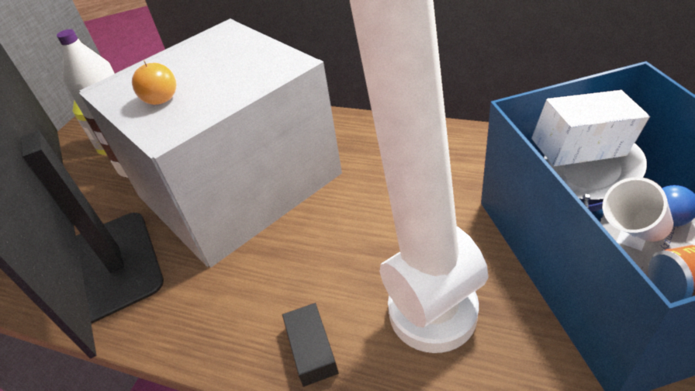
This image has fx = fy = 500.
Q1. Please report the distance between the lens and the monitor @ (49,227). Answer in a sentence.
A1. Measured from the camera, the monitor @ (49,227) is 667 millimeters away.

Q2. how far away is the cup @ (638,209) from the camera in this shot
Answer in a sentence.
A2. From the viewpoint of this photo, the cup @ (638,209) is 683 millimeters away.

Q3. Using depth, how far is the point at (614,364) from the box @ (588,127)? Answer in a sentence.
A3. The segment joining the point at (614,364) and the box @ (588,127) has a length of 309 millimeters.

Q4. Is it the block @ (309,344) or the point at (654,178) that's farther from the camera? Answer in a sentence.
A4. For the block @ (309,344) versus the point at (654,178), the deeper object is the point at (654,178).

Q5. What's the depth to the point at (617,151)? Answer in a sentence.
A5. The point at (617,151) is at a depth of 743 millimeters.

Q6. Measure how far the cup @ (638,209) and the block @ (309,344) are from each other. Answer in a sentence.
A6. The block @ (309,344) lies at a distance from the cup @ (638,209) of about 490 millimeters.

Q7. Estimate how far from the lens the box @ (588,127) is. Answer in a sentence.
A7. Along the camera's viewing axis, the box @ (588,127) is 689 millimeters out.

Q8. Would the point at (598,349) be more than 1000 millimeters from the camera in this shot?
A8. No.

